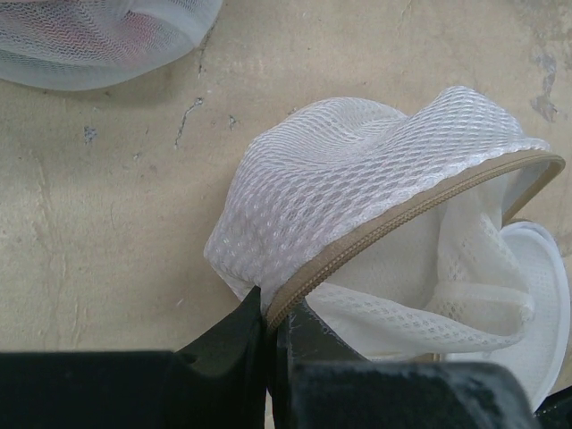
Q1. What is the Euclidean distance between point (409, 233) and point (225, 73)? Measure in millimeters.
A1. 133 mm

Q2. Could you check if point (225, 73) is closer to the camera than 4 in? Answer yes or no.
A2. No

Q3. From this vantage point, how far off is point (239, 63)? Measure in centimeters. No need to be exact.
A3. 21 cm

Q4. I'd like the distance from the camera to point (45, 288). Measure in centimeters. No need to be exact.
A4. 18 cm

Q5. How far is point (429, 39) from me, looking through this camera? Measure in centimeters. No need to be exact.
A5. 27 cm

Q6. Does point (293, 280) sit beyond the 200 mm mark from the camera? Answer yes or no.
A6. No

